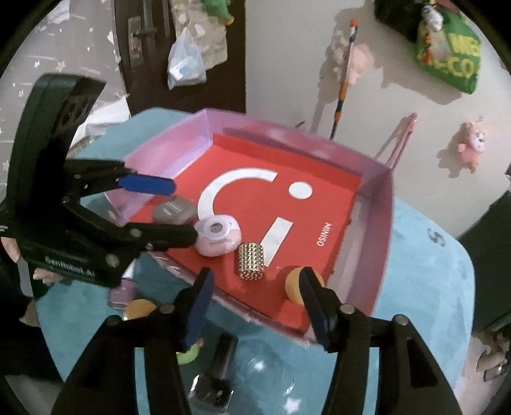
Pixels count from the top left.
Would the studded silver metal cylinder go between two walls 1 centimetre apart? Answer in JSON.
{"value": false}
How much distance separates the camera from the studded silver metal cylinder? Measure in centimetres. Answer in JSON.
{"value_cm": 18}
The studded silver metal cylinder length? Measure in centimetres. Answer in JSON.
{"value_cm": 4}
